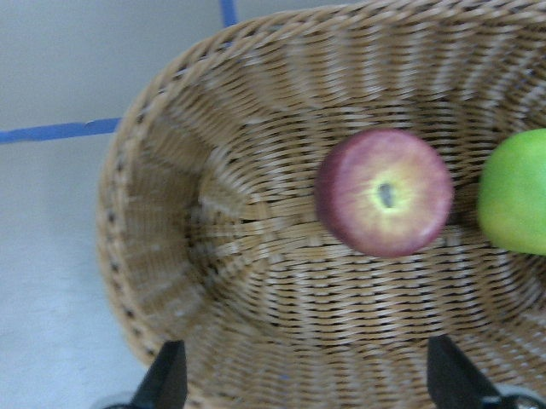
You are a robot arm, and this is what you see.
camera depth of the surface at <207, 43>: 8.2 inches.
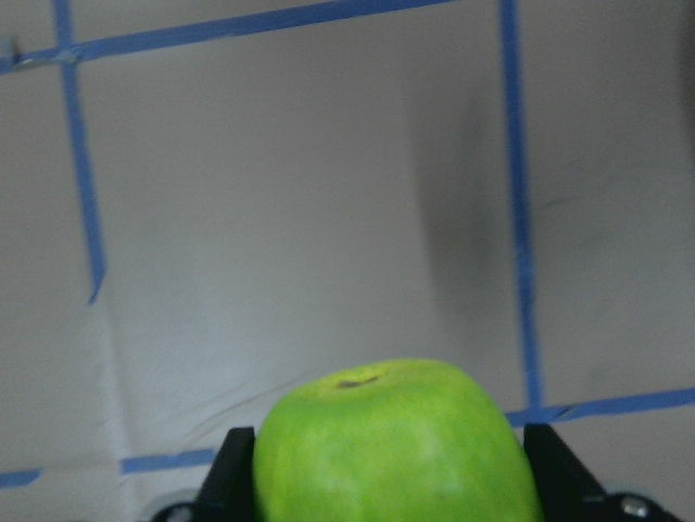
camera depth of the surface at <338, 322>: 11.5 inches.
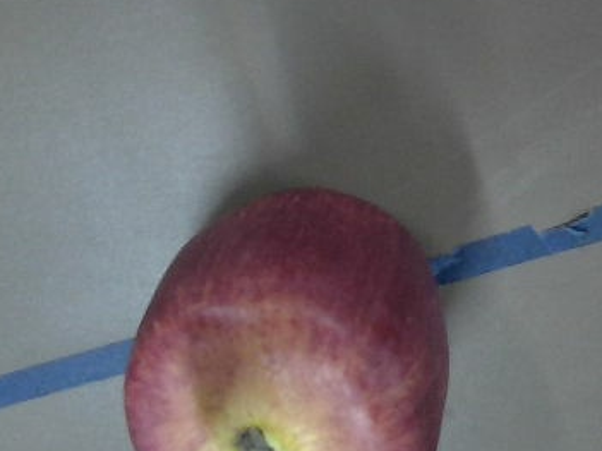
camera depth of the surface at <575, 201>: 8.0 inches.
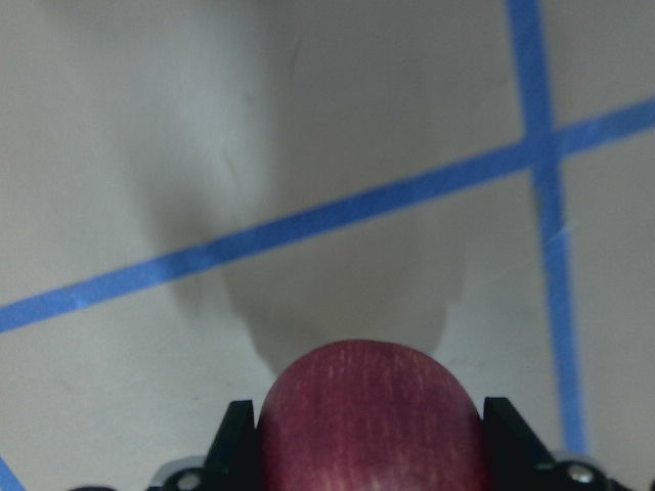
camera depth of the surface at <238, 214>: 6.4 inches.
